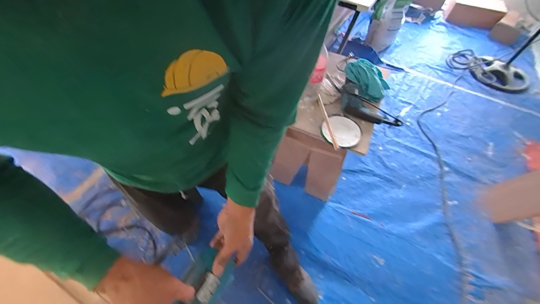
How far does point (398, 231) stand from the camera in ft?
4.21

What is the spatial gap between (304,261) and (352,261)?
9.82 inches

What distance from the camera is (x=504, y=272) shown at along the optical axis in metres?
1.20

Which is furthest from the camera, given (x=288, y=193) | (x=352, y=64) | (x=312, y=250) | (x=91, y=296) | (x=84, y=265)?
(x=288, y=193)

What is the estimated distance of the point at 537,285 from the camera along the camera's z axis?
3.800 ft

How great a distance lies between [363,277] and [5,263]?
128.4 cm

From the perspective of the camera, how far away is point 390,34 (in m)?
2.17

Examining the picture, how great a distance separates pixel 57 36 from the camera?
146mm

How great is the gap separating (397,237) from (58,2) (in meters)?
1.49

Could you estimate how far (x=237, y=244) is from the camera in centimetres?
47.0

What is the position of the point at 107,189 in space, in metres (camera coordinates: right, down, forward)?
(-1.004, 0.231, 1.443)

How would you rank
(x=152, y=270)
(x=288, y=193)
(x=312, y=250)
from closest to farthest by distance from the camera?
1. (x=152, y=270)
2. (x=312, y=250)
3. (x=288, y=193)

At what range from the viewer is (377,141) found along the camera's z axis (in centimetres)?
165.4

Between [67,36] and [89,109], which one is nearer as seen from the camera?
[67,36]

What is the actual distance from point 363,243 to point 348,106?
0.73 meters

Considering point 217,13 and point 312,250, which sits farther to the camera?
point 312,250

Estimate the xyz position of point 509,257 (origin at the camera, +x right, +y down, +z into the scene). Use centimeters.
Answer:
(128.5, 56.7, 125.0)

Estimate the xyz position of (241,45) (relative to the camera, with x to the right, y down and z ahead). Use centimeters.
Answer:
(-2.3, -8.6, 19.0)

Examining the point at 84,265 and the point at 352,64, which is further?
the point at 352,64

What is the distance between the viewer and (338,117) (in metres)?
1.03

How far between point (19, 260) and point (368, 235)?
132.8cm

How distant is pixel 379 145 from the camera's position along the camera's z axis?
163.8cm

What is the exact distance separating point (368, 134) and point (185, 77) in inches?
36.24
